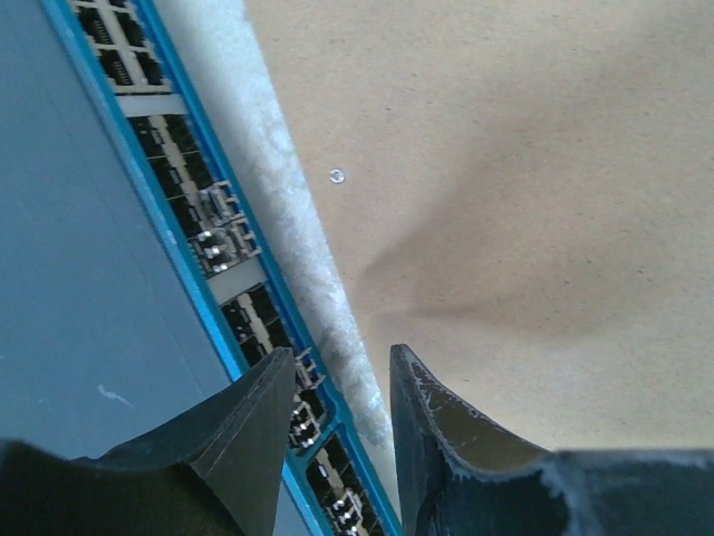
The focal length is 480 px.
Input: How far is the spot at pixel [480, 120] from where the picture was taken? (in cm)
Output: 13.9 centimetres
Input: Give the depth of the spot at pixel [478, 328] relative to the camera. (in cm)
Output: 16.1 centimetres
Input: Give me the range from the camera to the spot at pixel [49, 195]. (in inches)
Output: 6.7 inches
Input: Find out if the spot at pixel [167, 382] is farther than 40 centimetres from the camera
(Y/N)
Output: N
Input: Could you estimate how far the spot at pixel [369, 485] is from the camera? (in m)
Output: 0.197 metres
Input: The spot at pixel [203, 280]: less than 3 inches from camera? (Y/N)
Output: N
